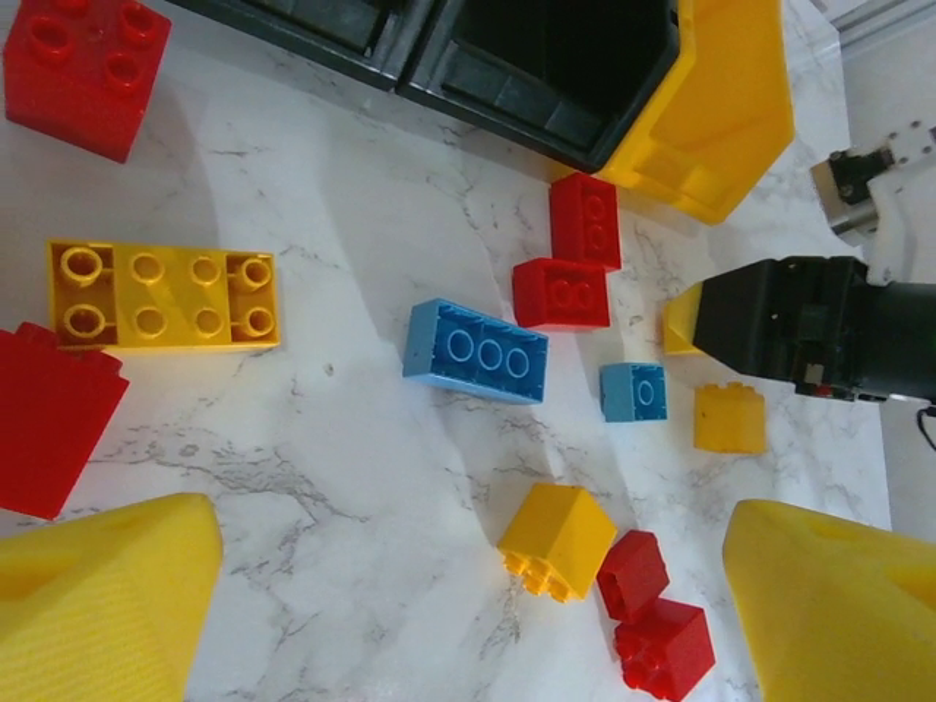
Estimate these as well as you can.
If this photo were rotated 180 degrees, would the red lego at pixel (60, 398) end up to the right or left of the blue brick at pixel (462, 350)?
right

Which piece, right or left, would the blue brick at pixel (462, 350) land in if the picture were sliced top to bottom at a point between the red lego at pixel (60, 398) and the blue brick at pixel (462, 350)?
right

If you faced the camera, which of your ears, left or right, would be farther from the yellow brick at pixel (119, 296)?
left

